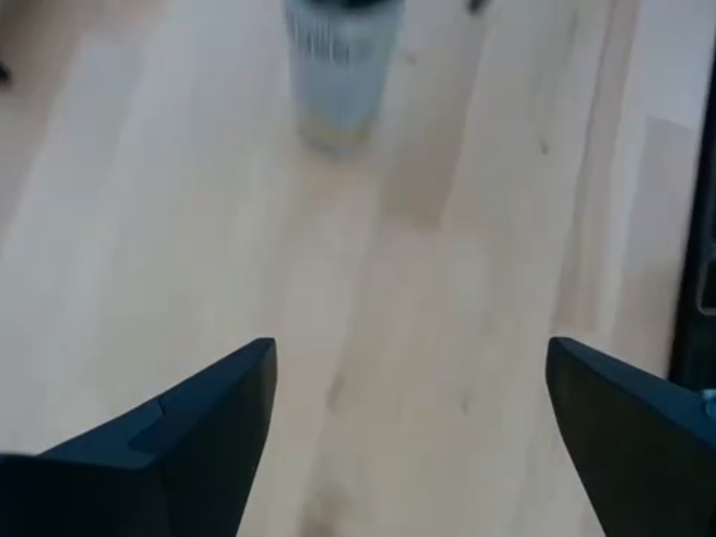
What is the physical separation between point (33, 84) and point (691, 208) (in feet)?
1.619

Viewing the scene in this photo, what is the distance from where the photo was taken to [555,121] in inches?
14.55

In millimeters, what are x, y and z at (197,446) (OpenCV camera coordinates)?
(-23, 25, 68)

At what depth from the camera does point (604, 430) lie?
0.270ft

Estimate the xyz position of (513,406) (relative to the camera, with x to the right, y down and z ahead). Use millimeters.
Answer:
(109, 97, 334)

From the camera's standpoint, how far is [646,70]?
1.261 ft

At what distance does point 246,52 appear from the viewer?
1.162 ft

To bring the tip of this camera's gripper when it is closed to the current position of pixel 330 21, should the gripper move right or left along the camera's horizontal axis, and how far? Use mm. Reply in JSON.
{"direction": "left", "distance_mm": 24}

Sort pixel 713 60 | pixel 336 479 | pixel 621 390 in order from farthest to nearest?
pixel 713 60, pixel 336 479, pixel 621 390

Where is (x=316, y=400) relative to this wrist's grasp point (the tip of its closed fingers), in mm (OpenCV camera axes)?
(-39, 68, 213)

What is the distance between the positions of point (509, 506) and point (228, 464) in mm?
304

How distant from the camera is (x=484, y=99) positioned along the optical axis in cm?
36.7

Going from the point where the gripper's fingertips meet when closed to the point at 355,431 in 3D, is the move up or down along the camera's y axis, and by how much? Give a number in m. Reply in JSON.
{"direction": "down", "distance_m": 0.089}

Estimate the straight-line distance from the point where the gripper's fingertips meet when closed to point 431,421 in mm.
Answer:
237

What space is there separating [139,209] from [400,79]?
0.688 ft

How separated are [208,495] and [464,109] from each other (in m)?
0.345

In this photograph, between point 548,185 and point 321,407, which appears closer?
point 321,407

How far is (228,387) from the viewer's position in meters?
0.079

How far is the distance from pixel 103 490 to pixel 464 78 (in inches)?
14.80

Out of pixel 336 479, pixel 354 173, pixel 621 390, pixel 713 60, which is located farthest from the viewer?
pixel 713 60

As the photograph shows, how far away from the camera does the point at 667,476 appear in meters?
0.067

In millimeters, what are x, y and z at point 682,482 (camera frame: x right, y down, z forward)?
(45, 29, 65)

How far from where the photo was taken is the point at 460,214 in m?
0.351

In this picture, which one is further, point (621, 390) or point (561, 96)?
point (561, 96)

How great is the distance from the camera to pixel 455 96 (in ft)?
1.196

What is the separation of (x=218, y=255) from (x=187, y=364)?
75 millimetres
